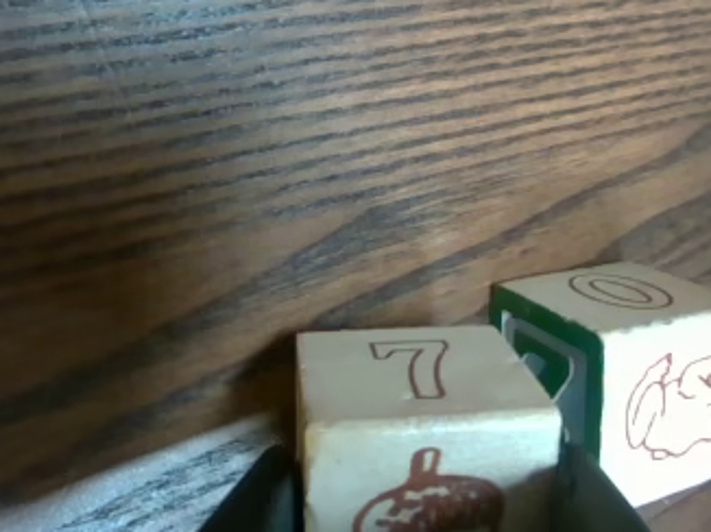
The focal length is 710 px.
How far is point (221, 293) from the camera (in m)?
0.10
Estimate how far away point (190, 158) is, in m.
0.10
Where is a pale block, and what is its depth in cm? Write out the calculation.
Pixel: (426, 410)
Edges: (305, 478), (553, 473)
Span in the image = sqrt((553 - 305)^2 + (478 - 473)^2) = 248 px
Physical span: about 2.9 cm
Depth = focal length * physical span / span in the image = 710 * 2.9 / 248 = 8.3 cm
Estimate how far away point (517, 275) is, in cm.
12.7
